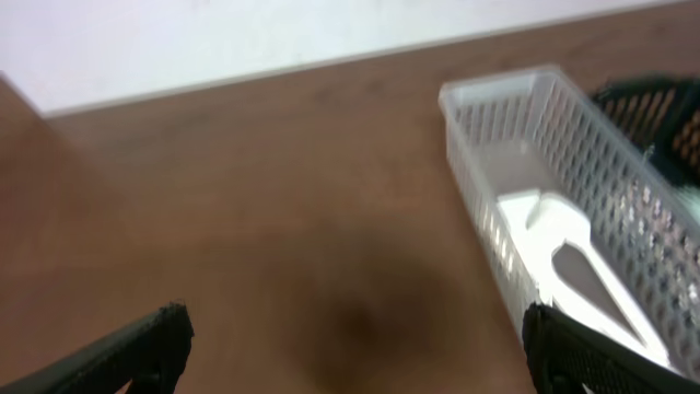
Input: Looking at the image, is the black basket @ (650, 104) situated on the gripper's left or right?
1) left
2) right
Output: 2
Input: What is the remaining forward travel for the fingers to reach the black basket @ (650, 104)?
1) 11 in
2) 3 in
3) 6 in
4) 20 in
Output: 1
